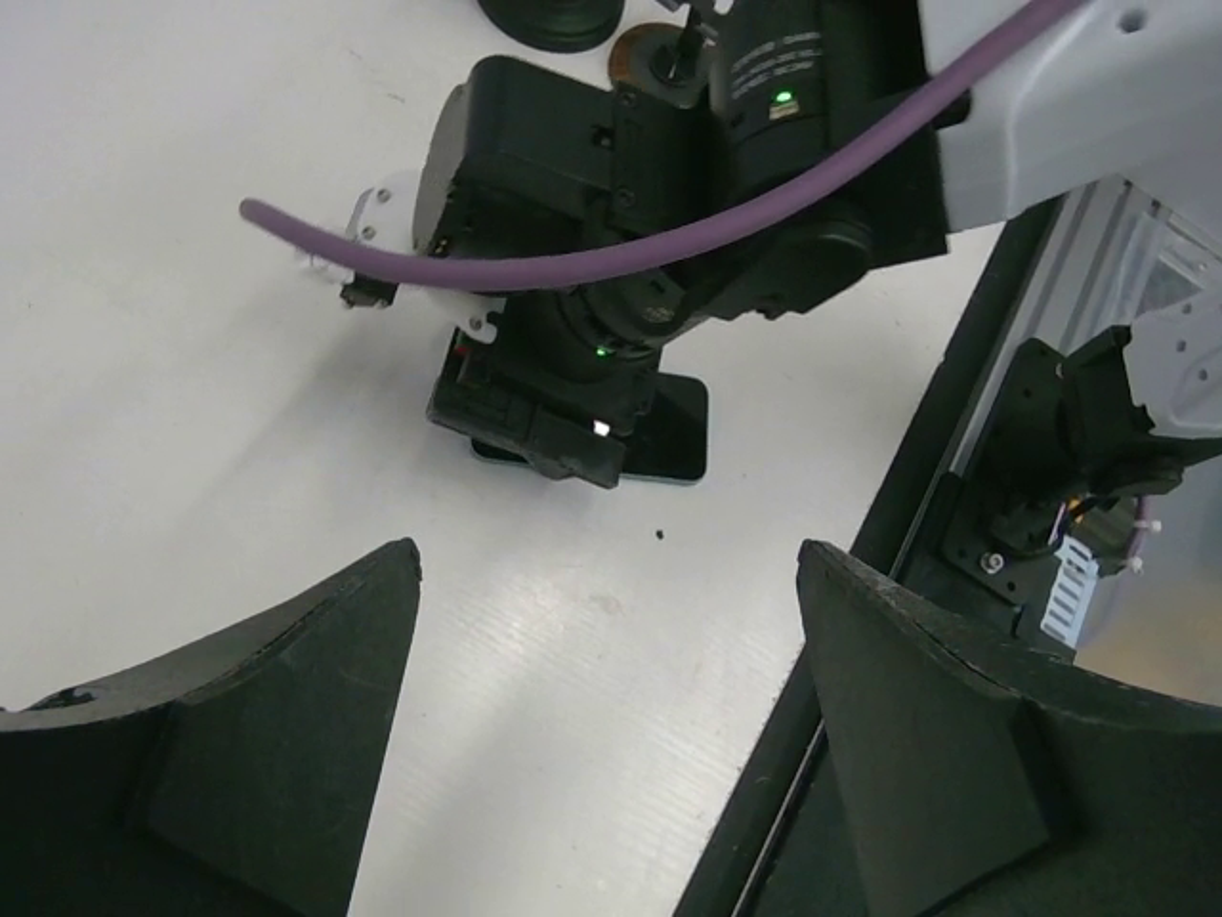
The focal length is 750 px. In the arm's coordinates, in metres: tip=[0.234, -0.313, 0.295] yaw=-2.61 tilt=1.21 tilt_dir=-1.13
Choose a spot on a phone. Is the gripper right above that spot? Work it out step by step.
Phone: pixel (669, 430)
Where the gripper would land: (489, 657)
Error right in the picture ≈ 0.102 m
Error up in the picture ≈ 0.138 m
Picture right, in the arm's axes = (cos(yaw), sin(yaw)) = (cos(-2.61), sin(-2.61)) = (-0.862, -0.507)
Picture up, in the arm's axes = (-sin(yaw), cos(yaw)) = (0.507, -0.862)
Move = error right · picture right + error up · picture up = 0.102 · (-0.862, -0.507) + 0.138 · (0.507, -0.862) = (-0.018, -0.171) m
Target = tip + move = (0.234, -0.313) + (-0.018, -0.171) = (0.216, -0.484) m
Distance to move = √((-0.018)² + (-0.171)²) = 0.172 m
Lined up (within 0.02 m)? 0.172 ≥ 0.02, so no
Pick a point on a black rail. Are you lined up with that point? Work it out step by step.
Black rail: pixel (917, 535)
Where the gripper would land: (489, 657)
Error right in the picture ≈ 0.274 m
Error up in the picture ≈ 0.081 m
Picture right, in the arm's axes = (cos(yaw), sin(yaw)) = (cos(-2.61), sin(-2.61)) = (-0.862, -0.507)
Picture up, in the arm's axes = (-sin(yaw), cos(yaw)) = (0.507, -0.862)
Move = error right · picture right + error up · picture up = 0.274 · (-0.862, -0.507) + 0.081 · (0.507, -0.862) = (-0.195, -0.209) m
Target = tip + move = (0.234, -0.313) + (-0.195, -0.209) = (0.039, -0.522) m
Distance to move = √((-0.195)² + (-0.209)²) = 0.286 m
Lined up (within 0.02 m)? 0.286 ≥ 0.02, so no
